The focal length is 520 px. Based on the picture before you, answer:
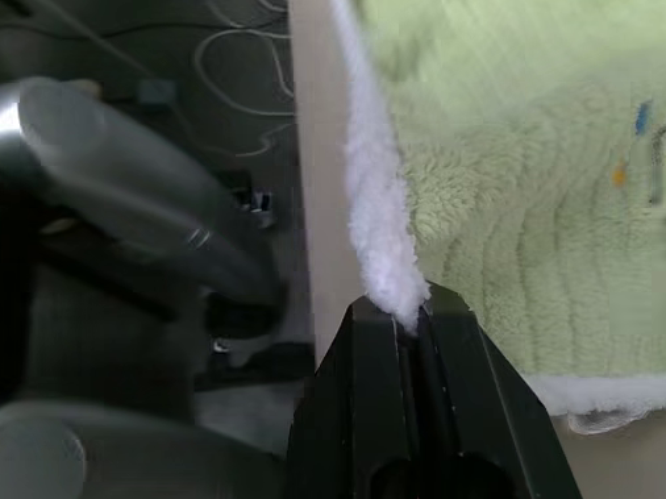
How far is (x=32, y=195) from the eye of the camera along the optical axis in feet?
1.33

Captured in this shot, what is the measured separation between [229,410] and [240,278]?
16.52 inches

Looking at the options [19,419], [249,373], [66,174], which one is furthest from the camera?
[249,373]

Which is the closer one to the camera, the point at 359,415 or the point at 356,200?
the point at 359,415

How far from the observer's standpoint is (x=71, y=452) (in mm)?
309

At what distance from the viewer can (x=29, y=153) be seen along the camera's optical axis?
0.38m

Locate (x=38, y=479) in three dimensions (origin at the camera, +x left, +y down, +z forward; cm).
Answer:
(16.5, 12.9, 28.9)

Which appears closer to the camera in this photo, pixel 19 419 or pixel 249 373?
pixel 19 419

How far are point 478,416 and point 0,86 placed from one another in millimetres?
437

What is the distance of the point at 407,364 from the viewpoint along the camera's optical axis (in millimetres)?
72

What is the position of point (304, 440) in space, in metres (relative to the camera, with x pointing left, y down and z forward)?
(0.003, 0.023, 0.061)

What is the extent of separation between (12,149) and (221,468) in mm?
287

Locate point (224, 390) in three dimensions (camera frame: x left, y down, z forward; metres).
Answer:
(0.192, 0.250, 0.920)

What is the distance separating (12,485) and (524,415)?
30.8cm

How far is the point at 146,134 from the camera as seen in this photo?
0.47 meters

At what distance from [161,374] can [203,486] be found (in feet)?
1.96

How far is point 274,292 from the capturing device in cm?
67.6

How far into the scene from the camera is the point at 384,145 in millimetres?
99

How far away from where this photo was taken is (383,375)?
2.58 inches

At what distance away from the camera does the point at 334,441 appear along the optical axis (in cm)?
6.0

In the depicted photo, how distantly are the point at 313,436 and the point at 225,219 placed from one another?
0.50 metres

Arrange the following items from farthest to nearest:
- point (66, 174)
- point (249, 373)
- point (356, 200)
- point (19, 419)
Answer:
point (249, 373)
point (66, 174)
point (19, 419)
point (356, 200)

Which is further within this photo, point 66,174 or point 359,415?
point 66,174
